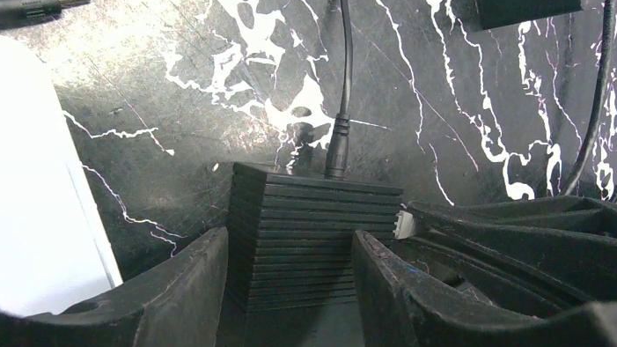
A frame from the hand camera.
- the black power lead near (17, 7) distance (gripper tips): 11.1 centimeters.
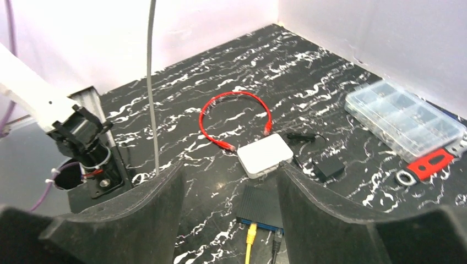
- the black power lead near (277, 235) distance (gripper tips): 31.9 centimeters.
